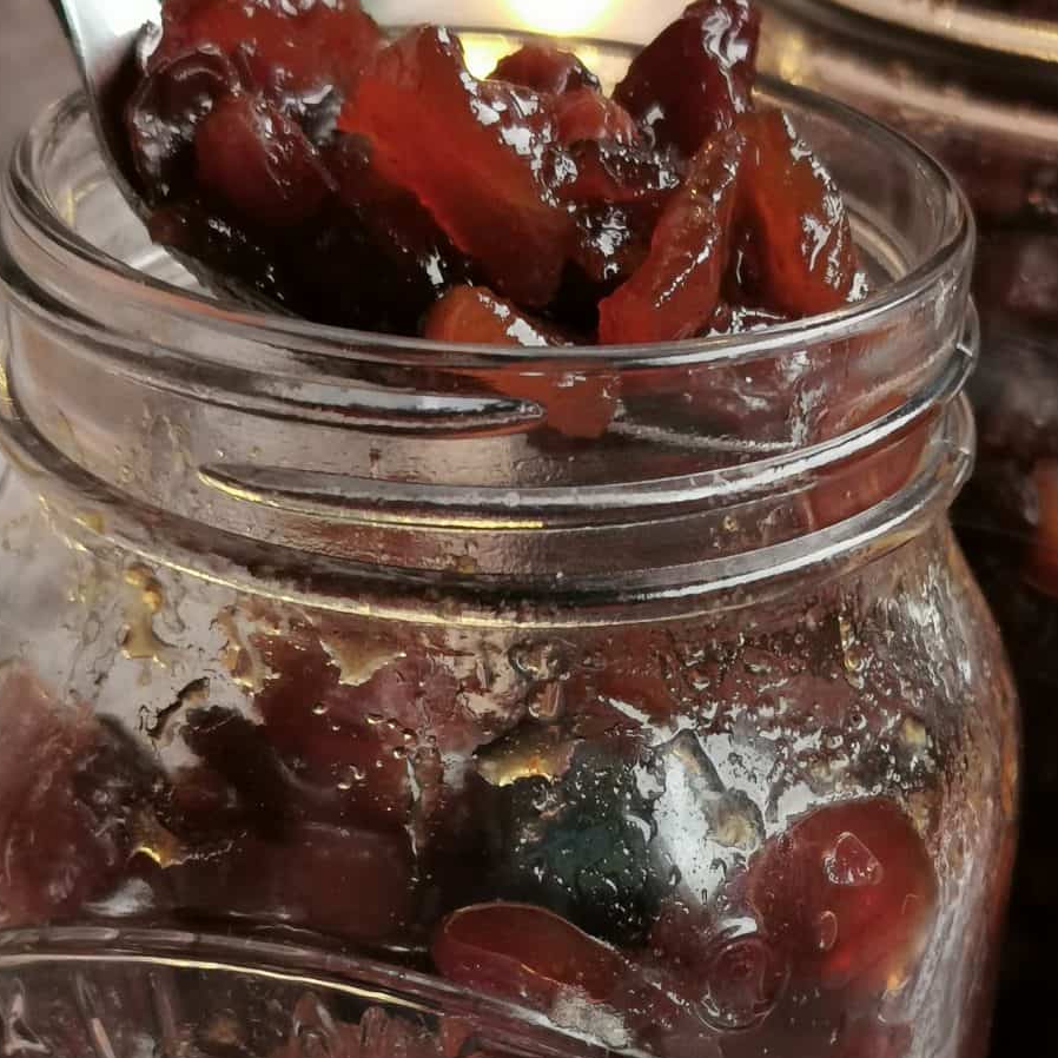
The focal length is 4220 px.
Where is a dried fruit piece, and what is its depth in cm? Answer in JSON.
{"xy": [468, 157], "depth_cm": 32.7}
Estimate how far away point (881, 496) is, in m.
0.344
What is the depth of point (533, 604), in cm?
32.8
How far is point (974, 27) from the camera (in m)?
0.385
